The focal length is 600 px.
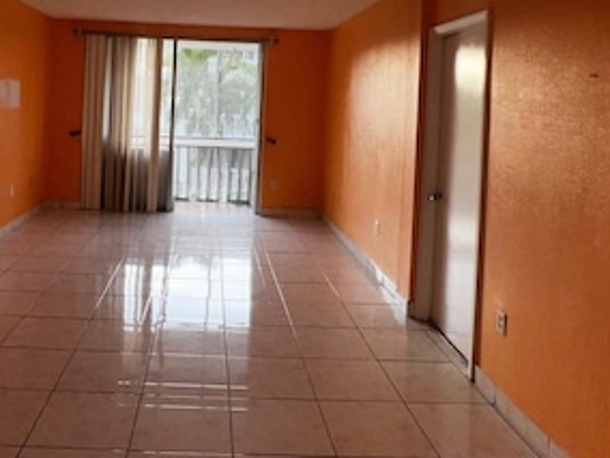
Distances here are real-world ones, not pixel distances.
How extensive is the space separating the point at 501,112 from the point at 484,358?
1273mm

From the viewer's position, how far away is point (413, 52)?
431 cm

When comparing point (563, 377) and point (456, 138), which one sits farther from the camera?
point (456, 138)

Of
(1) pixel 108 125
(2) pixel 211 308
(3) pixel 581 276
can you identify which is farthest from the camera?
(1) pixel 108 125

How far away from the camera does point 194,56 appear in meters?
8.89

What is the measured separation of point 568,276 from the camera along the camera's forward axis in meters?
2.67

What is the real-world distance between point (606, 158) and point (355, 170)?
3.93m

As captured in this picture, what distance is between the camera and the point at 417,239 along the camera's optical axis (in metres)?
4.38

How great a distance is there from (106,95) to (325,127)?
2826 mm

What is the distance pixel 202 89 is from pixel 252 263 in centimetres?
423

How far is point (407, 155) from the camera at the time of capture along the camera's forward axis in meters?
4.54

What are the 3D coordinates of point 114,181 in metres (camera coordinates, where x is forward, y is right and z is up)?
(7.48, -2.45, 0.62)

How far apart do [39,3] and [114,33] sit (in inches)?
54.2

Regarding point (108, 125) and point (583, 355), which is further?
point (108, 125)

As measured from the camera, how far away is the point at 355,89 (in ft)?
20.3

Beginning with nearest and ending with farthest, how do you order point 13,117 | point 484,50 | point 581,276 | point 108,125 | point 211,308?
point 581,276 → point 484,50 → point 211,308 → point 13,117 → point 108,125

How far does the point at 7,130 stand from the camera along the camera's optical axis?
5.71 m

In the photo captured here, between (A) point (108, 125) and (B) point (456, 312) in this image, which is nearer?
(B) point (456, 312)

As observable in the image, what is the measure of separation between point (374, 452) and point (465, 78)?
7.25ft

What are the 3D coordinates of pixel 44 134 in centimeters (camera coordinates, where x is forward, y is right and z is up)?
(721, -333, 120)

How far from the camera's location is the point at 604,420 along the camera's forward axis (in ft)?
8.19

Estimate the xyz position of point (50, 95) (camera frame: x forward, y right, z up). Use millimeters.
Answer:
(7131, -3245, 1689)

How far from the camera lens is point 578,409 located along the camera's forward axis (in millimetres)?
2647
